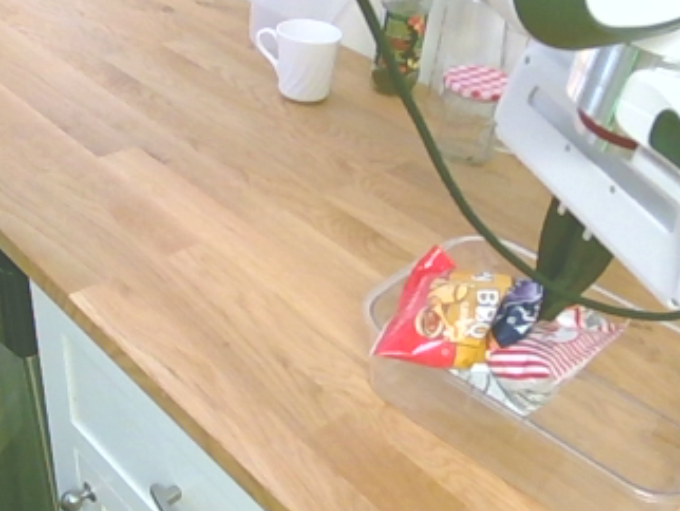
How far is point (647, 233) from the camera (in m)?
0.463
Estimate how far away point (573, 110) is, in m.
0.502
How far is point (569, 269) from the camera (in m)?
0.540
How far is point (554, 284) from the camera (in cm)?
55.7
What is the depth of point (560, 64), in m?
0.502
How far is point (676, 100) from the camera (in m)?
0.412
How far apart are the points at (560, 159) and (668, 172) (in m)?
0.096
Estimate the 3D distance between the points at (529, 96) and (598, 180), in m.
0.082
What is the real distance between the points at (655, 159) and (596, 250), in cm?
9.2
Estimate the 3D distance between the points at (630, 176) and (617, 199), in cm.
1.6
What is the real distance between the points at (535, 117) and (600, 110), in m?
0.088
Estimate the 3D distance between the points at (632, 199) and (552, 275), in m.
0.102
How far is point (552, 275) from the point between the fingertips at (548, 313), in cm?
3.9
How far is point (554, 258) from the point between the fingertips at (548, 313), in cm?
5.2
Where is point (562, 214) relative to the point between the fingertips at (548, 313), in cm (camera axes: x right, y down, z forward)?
-0.6, -6.6, -5.2
